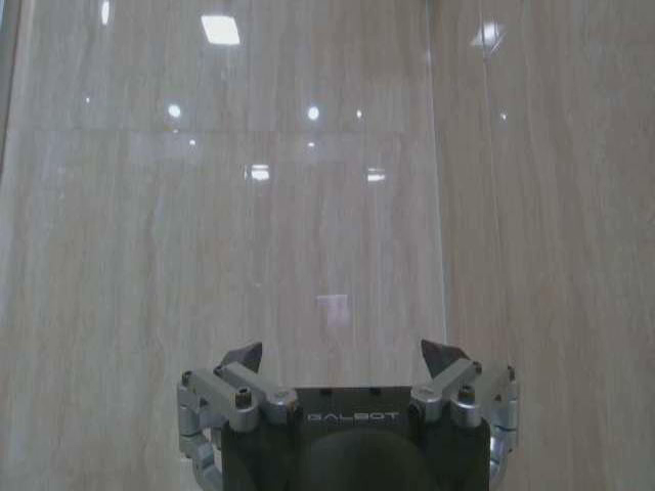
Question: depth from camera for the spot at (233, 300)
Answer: Approximately 77.4 centimeters.

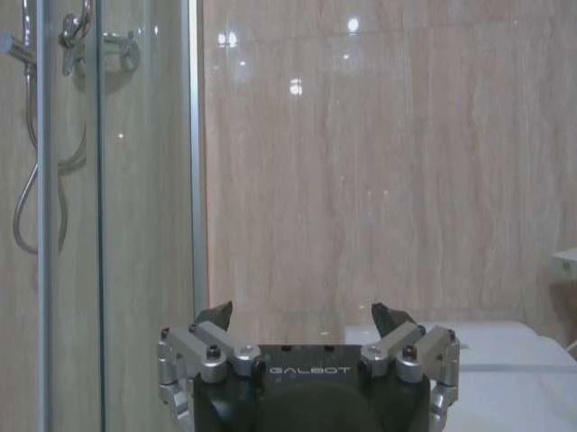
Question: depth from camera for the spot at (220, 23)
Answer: Approximately 86.3 centimeters.

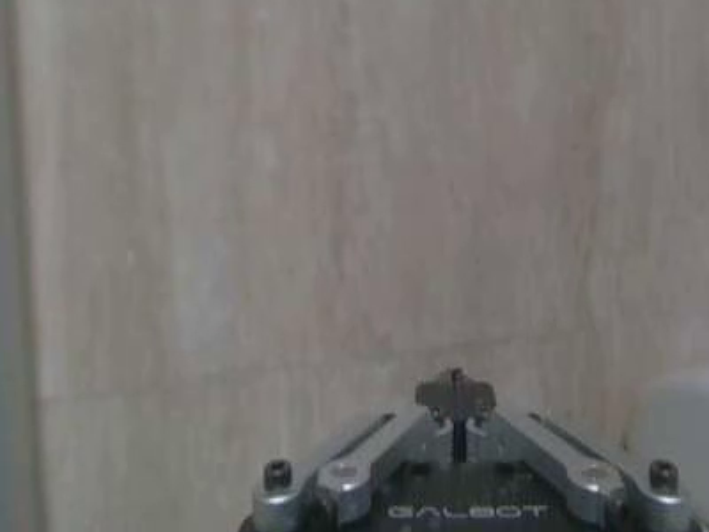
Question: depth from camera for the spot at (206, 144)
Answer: Approximately 36.2 centimeters.

